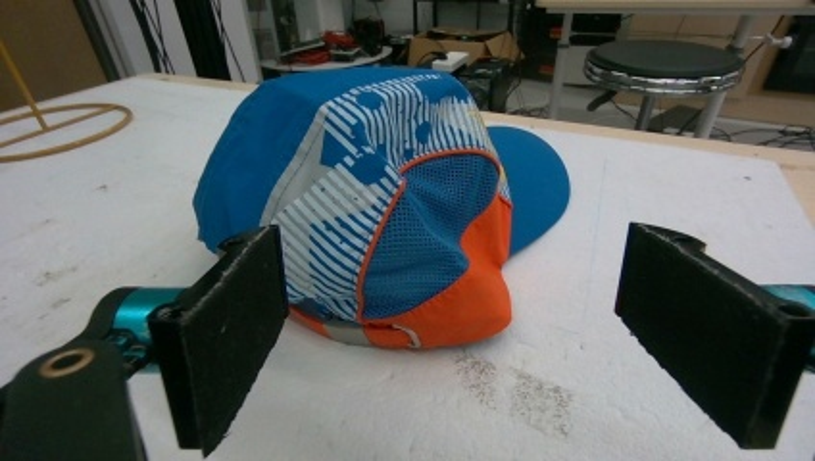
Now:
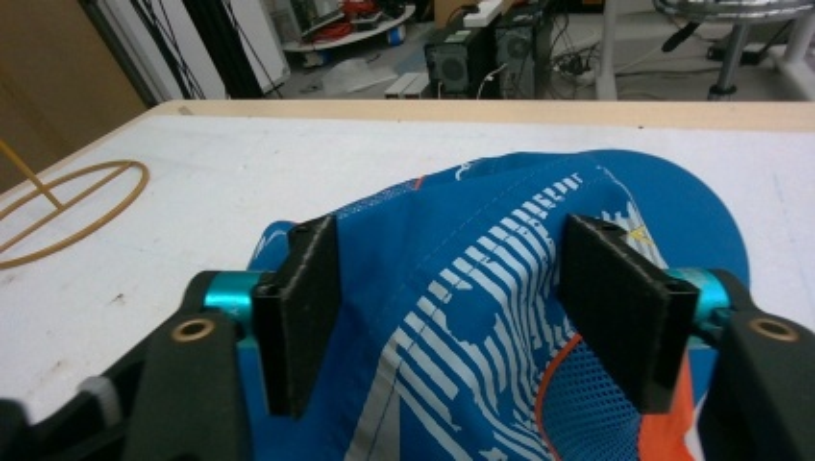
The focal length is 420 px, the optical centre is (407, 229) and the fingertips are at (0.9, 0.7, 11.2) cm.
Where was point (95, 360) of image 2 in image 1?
[80, 220]
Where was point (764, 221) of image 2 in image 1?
[588, 180]
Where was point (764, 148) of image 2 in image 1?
[605, 146]
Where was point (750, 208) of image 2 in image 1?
[584, 173]
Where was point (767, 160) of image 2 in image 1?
[604, 151]
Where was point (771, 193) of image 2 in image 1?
[600, 167]
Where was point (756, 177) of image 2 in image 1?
[594, 159]
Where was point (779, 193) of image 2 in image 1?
[604, 168]
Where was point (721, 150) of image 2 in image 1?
[579, 144]
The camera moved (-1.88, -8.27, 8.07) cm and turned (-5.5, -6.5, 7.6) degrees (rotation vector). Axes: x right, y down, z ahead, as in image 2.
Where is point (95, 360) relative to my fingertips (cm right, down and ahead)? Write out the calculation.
Same point in image 1: (80, 220)
Lens distortion: small
Corrected for the turn = (80, 220) rotated by (5.5, 6.5, -7.6) degrees = (149, 219)
Shift in y = 219 - 360 = -141 px
Pixels from centre = 219 - 229 = -10 px
Depth = (focal length * move down - pixels from centre * move ahead) / shift = (420 * (-8.27) - (-10) * 8.07) / (-141) = (-3473.4 - (-80.7)) / (-141) = -3392.7 / (-141) = 24.1 cm
Right of the camera: about -18.2 cm
Down from the camera: about 7.6 cm
From the fingertips = (right, down, depth) - fingertips = (-18.2, 7.6, 24.1) - (0.9, 0.7, 11.2) = (-19.1, 6.9, 12.9) cm
Is that point where the fingertips would close? no
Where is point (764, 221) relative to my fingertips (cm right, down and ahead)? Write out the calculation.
Same point in image 1: (588, 180)
Lens distortion: small
Corrected for the turn = (588, 180) rotated by (5.5, 6.5, -7.6) degrees = (640, 106)
Shift in x = 640 - 764 = -124 px
Pixels from centre = 640 - 407 = 233 px
Depth = (focal length * move right - pixels from centre * move ahead) / shift = (420 * (-1.88) - 233 * 8.07) / (-124) = (-789.6 - 1880.31) / (-124) = -2669.91 / (-124) = 21.5 cm
Right of the camera: about 18.5 cm
Down from the camera: about -0.4 cm
From the fingertips = (right, down, depth) - fingertips = (18.5, -0.4, 21.5) - (0.9, 0.7, 11.2) = (17.6, -1.1, 10.3) cm
Is that point where the fingertips would close? no
